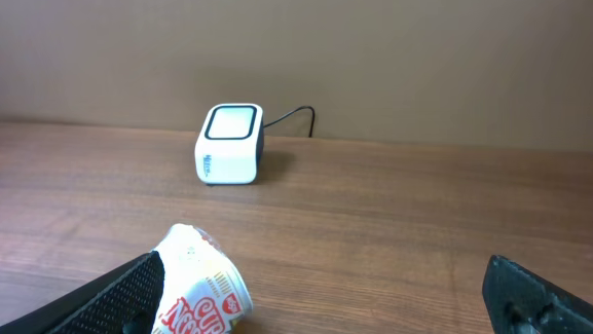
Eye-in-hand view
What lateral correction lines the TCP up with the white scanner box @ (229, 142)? left: 139 mm
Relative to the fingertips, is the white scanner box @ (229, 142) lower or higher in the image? higher
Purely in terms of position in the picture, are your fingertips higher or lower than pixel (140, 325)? higher
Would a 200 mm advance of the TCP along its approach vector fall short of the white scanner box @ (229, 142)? yes
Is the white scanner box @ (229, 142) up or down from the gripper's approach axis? down
